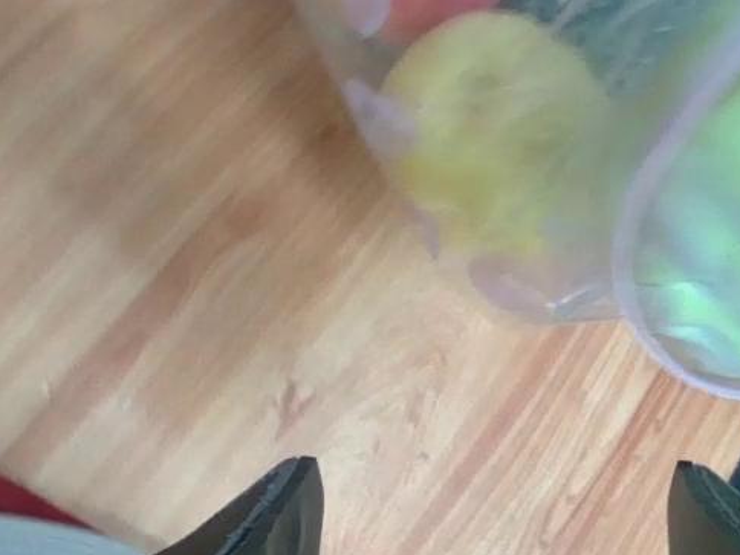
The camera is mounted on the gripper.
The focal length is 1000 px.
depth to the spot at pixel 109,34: 15.0 in
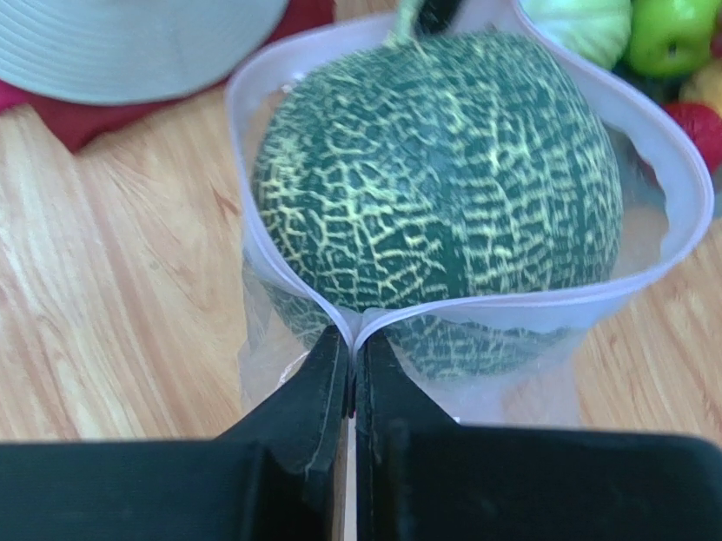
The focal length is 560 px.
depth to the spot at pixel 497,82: 5.8 in
